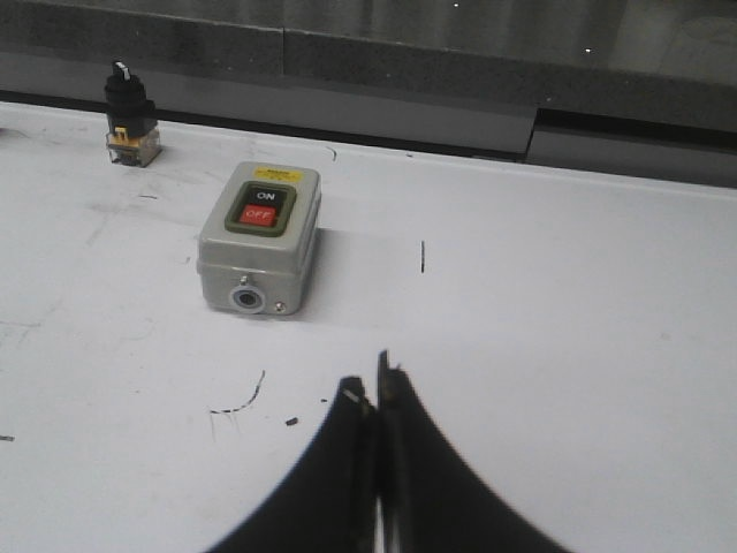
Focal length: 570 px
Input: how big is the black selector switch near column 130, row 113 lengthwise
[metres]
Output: 0.071 metres
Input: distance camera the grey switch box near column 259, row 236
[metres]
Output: 0.314 metres
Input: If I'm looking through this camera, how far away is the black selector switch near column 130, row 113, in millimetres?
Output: 436 millimetres
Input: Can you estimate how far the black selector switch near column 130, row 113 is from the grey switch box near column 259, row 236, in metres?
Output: 0.198 metres
